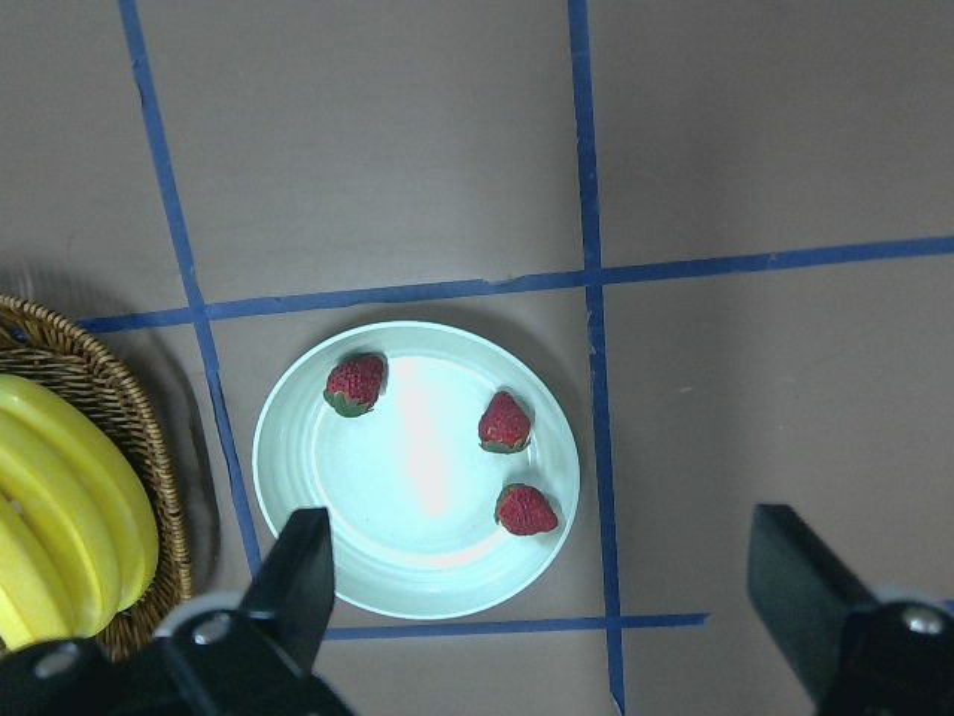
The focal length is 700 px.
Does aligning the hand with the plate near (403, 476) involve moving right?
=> no
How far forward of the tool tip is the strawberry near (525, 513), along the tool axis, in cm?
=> The strawberry near (525, 513): 23.5 cm.
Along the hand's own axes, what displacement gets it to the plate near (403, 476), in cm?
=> Go 7.1 cm left, 9.4 cm down and 26.4 cm forward.
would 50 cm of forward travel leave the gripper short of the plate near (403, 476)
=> no
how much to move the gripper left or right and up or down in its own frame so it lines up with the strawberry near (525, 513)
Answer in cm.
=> Shift 0.5 cm right and 10.5 cm down.
